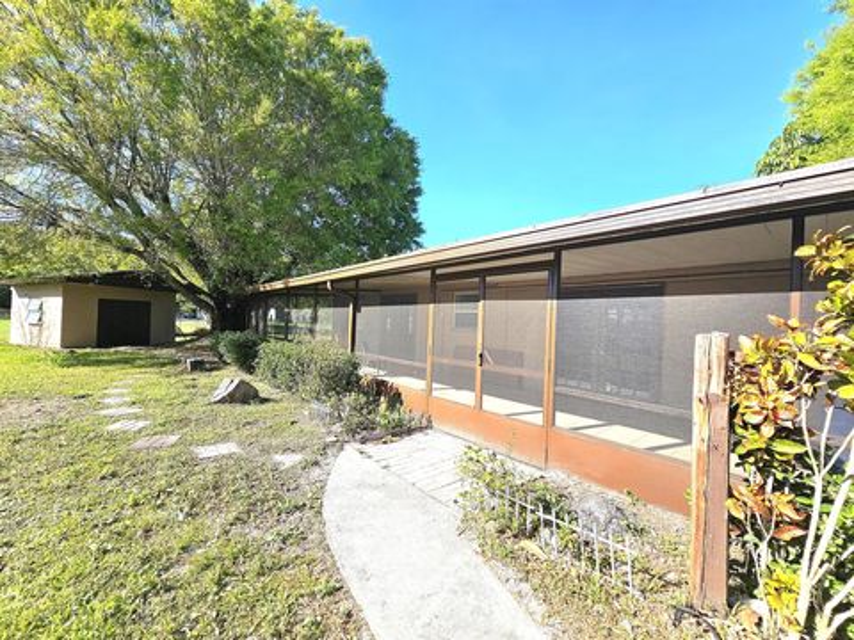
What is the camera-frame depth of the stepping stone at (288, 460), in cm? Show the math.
Edge pixels: (273, 461), (304, 457)
Physical span across the line of sight ≈ 33.7 cm
Apparent span = √((304 − 273)² + (461 − 457)²) = 31 px
Focal length ≈ 410 px
Depth = focal length × physical span ÷ apparent span = 410 × 33.7 ÷ 31 = 445.7 cm
